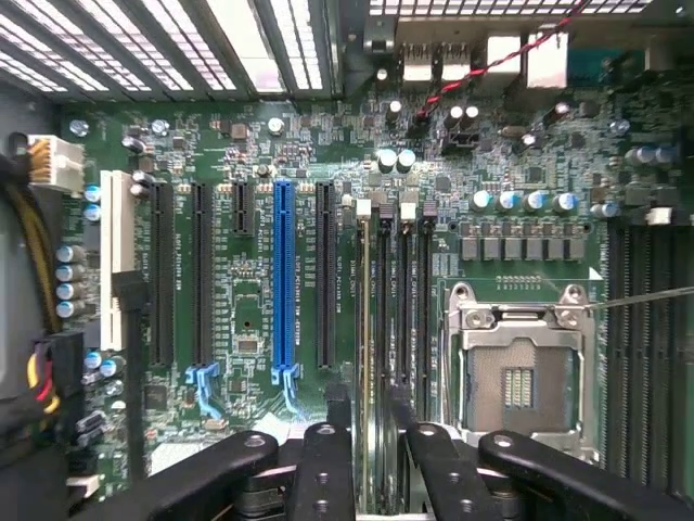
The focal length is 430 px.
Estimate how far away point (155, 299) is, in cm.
21.0
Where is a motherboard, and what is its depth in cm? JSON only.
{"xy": [364, 246], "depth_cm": 20.8}
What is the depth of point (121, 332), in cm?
20.3
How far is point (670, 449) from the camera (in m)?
0.21
